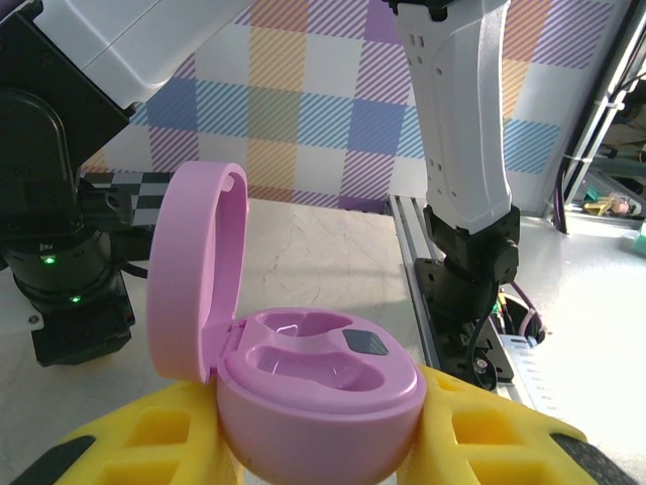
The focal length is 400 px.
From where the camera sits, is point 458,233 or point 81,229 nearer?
point 81,229

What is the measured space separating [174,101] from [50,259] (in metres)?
0.530

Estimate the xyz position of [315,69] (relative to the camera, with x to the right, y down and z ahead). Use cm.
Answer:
(-0.3, -28.0, 63.3)

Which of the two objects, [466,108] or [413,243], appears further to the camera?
[413,243]

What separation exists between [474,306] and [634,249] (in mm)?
444

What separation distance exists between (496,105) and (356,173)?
43.3cm

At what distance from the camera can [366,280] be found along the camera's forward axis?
0.507 m

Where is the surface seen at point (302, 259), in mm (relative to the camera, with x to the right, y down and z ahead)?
(-20, 20, 531)

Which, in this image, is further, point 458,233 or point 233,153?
point 233,153

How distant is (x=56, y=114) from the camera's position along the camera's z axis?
6.93 inches

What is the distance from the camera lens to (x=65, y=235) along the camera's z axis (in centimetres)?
21.2

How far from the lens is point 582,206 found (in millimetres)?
773

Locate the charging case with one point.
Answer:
(303, 374)

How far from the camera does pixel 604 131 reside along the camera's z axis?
62.3cm

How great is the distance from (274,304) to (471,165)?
0.253 meters

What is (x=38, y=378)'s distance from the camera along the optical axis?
0.335 meters

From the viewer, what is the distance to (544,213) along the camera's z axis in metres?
0.726

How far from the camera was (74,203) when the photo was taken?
20.2 centimetres
